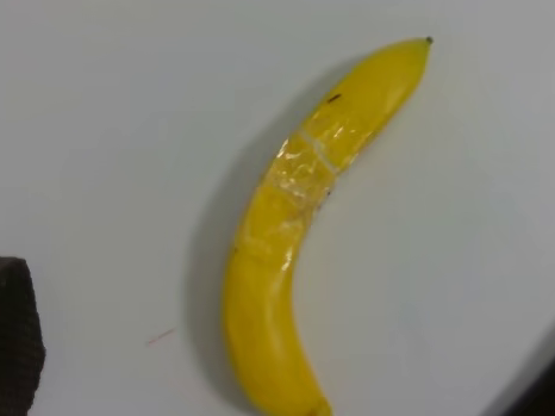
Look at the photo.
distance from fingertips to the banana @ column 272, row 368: 0.191 metres
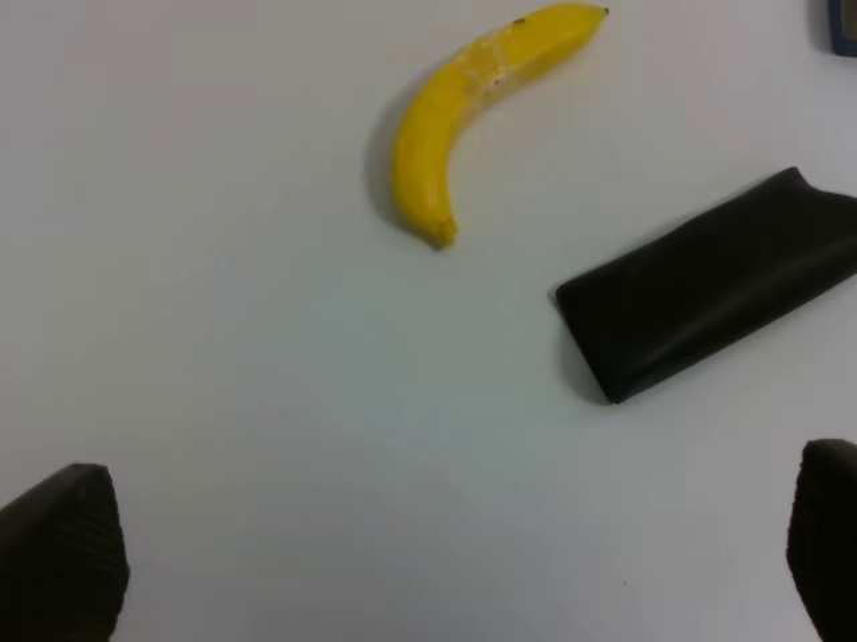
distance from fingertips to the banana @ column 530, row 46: 0.394 metres
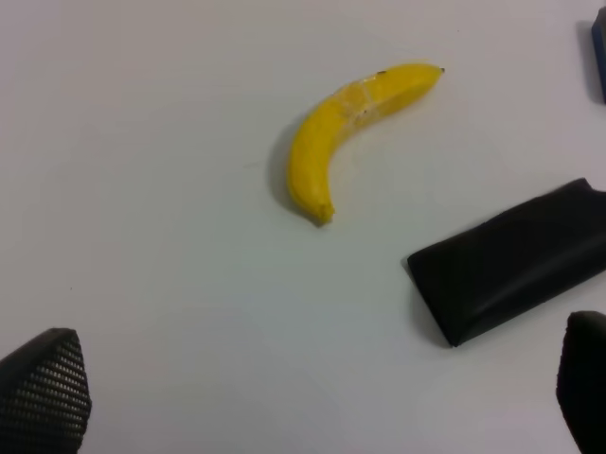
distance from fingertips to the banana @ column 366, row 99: 0.360 metres
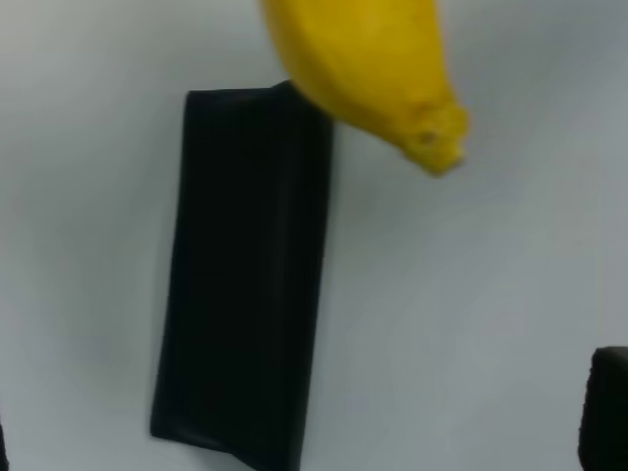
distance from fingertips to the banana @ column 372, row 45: 0.092 metres
